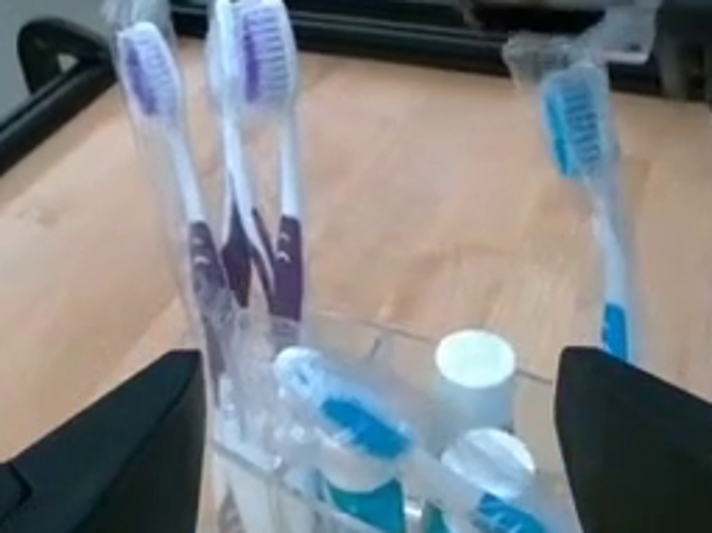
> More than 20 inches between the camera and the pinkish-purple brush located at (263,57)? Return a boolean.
false
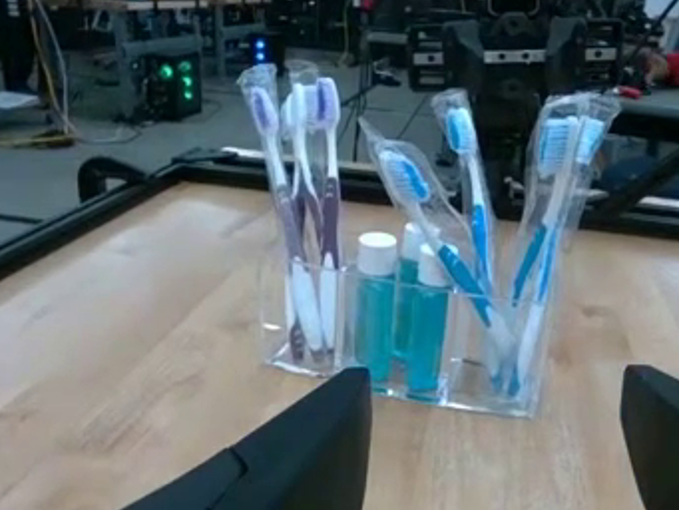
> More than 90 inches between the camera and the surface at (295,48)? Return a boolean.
true
